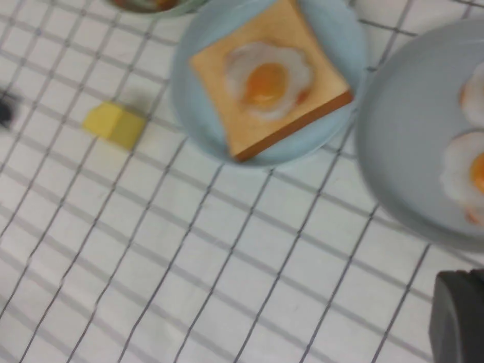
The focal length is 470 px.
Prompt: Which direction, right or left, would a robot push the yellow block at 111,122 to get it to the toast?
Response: right

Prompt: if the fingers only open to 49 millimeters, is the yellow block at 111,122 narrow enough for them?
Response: yes

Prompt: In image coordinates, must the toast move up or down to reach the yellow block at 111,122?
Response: down

